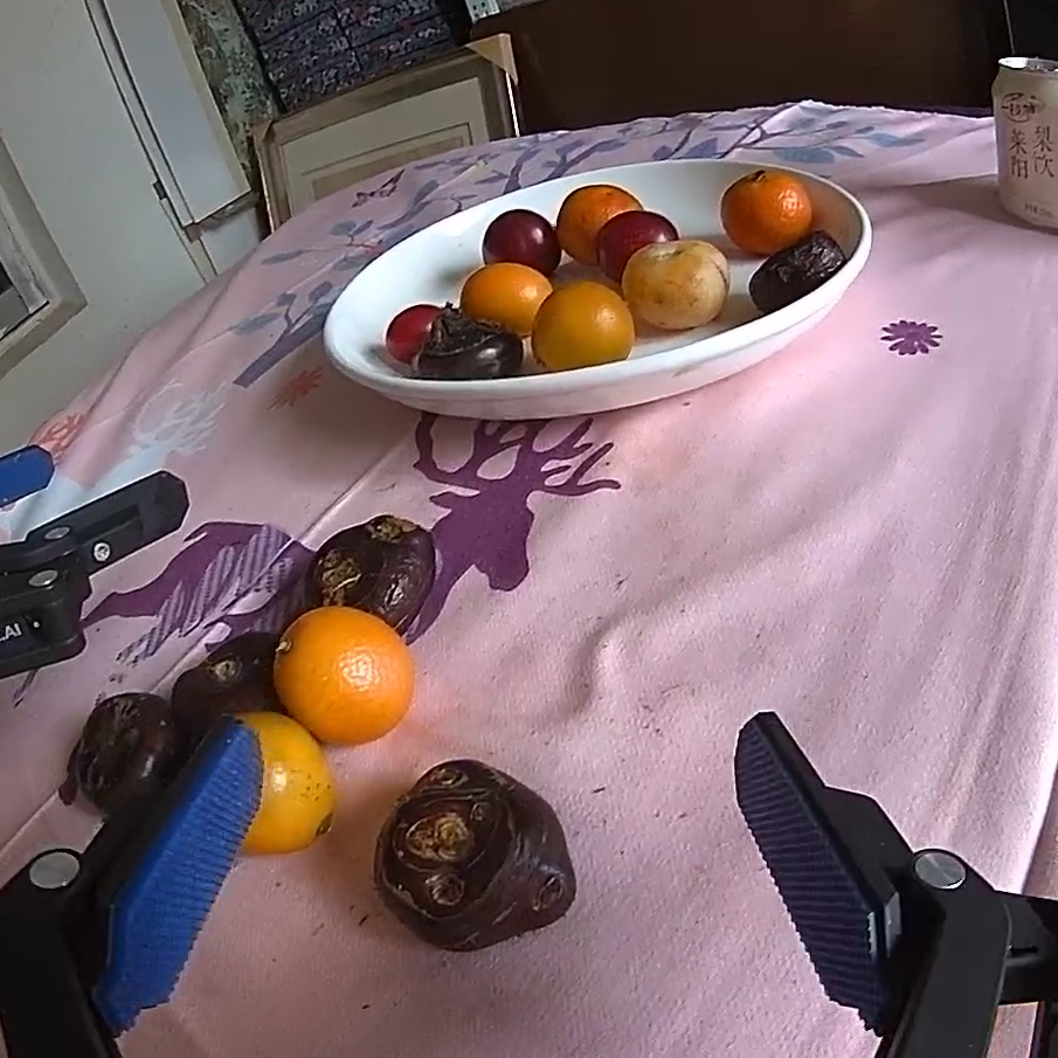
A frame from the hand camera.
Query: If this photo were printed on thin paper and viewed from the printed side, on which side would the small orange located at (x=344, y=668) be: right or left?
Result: Left
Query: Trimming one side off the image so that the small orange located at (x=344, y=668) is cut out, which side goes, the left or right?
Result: Left
